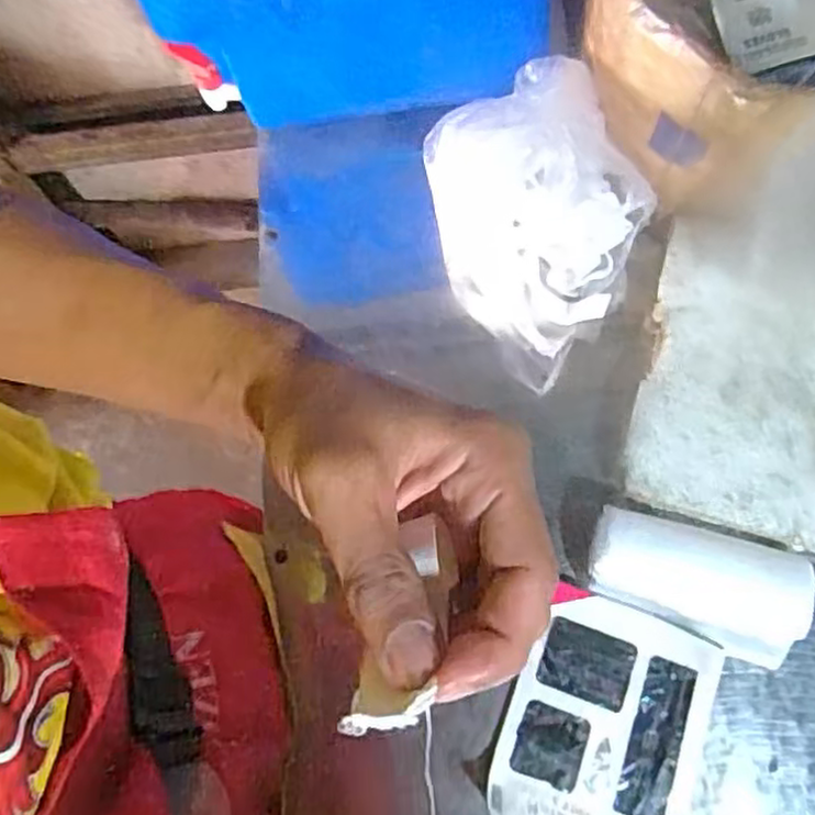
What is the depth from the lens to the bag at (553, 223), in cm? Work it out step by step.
Edge pixels: (466, 103), (591, 337)
Real span across the line of sight ≈ 21.5 cm
Apparent span = sqrt((591 - 466)^2 + (337 - 103)^2) = 265 px
Focal length ≈ 750 px
Distance from the camera = focal length * real span / apparent span = 750 * 21.5 / 265 = 60.8 cm
